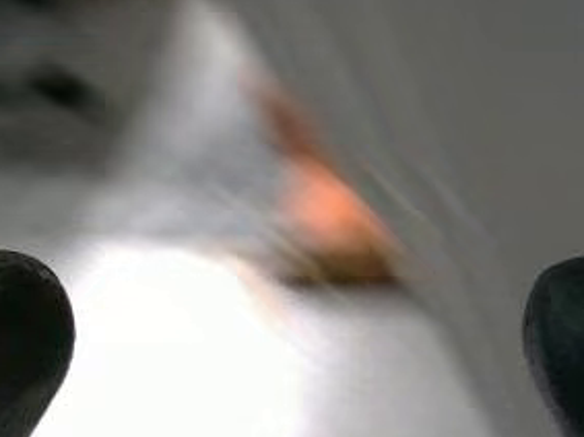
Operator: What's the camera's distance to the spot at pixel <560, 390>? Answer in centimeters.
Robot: The depth is 9.2 centimeters.
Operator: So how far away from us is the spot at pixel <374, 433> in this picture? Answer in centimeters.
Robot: Depth: 81.6 centimeters.
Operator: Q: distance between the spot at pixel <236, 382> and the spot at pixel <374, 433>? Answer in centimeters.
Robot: Close to 16.0 centimeters.
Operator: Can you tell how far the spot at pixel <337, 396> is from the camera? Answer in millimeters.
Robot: Around 843 millimeters.
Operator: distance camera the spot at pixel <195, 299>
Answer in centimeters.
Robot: Its depth is about 95.3 centimeters.
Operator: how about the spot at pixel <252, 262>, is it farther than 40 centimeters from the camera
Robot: Yep
